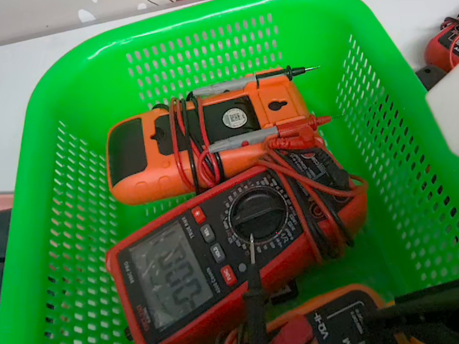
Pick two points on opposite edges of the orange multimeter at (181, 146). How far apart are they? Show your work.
Physical size ≈ 16.6 cm
Endpoints: (108, 179), (300, 95)
Size in the image = √((300 - 108)² + (179 - 95)²) = 210 px
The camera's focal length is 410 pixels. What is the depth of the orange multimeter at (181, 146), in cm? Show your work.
Depth = focal length · physical size / size in the image = 410 · 16.6 / 210 = 32.4 cm
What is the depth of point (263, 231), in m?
0.266
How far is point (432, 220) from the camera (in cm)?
25.4
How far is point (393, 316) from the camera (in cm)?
16.5
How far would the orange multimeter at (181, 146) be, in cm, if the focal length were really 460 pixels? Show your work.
Depth = focal length · physical size / size in the image = 460 · 16.6 / 210 = 36.4 cm
